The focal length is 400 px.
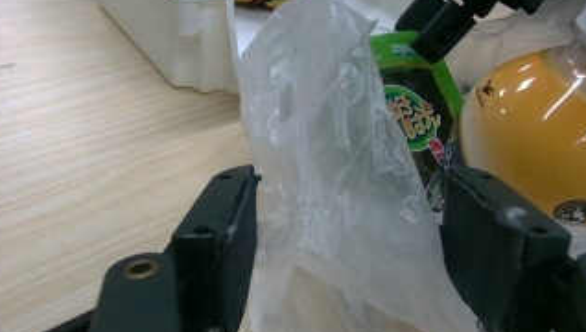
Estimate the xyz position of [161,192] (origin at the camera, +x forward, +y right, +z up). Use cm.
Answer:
(22.8, -7.3, -1.5)

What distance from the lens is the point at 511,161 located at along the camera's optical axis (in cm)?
11.0

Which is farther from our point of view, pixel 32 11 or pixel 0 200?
pixel 32 11

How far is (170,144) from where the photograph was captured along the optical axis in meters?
0.26

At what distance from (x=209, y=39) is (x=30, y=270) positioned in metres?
0.16

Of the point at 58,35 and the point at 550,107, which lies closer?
the point at 550,107

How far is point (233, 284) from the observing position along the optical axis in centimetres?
7.8

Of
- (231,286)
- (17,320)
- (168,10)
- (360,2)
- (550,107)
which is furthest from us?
(360,2)

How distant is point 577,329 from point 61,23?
1.239 ft

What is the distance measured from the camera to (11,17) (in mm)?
321

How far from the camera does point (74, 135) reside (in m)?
0.25

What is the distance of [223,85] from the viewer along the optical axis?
0.949 ft

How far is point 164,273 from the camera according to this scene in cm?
6.7

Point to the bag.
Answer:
[334,130]

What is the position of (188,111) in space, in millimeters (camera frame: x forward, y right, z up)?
(280, -71, 37)

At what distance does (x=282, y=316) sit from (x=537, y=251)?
0.14 metres

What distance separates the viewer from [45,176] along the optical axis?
222mm

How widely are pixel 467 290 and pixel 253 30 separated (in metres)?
0.33
